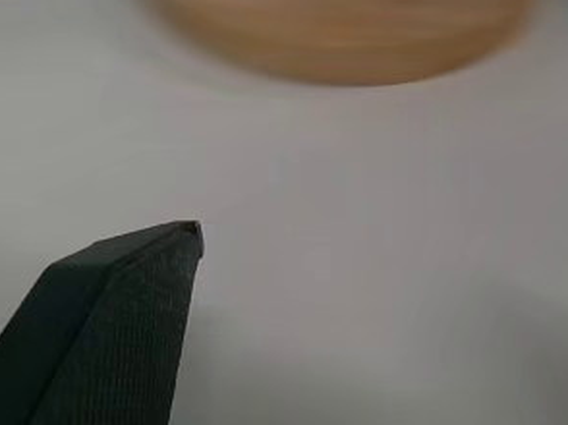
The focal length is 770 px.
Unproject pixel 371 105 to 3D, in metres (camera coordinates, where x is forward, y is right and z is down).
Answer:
(0.199, 0.023, -0.028)

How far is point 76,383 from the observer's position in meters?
0.070

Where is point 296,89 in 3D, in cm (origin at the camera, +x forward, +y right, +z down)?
(20.4, 0.4, -3.3)

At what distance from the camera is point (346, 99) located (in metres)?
0.201

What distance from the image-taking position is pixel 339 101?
201 millimetres

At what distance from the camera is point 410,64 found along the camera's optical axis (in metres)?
0.201

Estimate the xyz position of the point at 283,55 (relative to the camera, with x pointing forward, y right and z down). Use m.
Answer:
(0.201, 0.000, -0.041)

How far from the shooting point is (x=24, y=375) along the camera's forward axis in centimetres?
6.7

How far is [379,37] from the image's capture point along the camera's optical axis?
0.651ft

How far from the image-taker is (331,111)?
0.198 metres

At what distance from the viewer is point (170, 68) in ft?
0.697

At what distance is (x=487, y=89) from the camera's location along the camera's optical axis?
0.203 metres
